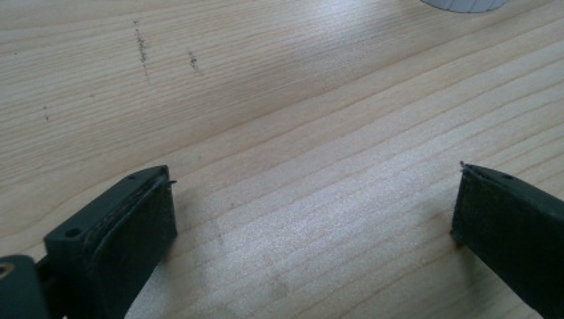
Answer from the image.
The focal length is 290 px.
In three-dimensional space, how far apart are the spot at (539, 108) and the spot at (451, 16) (centimeters)? Roughly is fine.
Answer: 6
Could you estimate how far the spot at (451, 16) is from the camera (centimeters)? Roughly is fine.
Answer: 14
Find the depth of the spot at (369, 223). I need it in centimeters. Roughly is fine.
Answer: 10
The spot at (539, 108) is less than 6 centimeters from camera, true?
Answer: nope
Please tell me the depth of the spot at (234, 261) as seen from the camera. I need it in centimeters. Roughly is fine.
Answer: 9
does the spot at (11, 141) sit further than 6 centimeters away from the lens
Answer: yep
